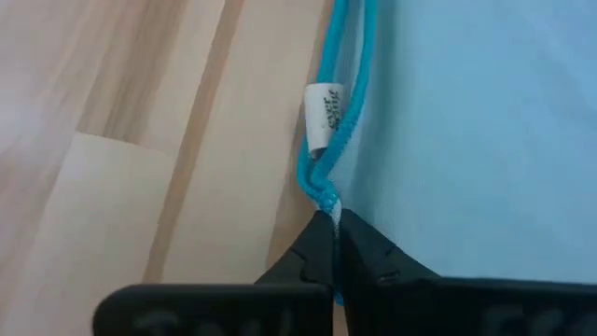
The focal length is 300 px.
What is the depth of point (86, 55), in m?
0.127
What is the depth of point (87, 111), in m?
0.122
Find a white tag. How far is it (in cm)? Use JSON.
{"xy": [322, 92], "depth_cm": 11.7}
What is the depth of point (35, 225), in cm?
11.2
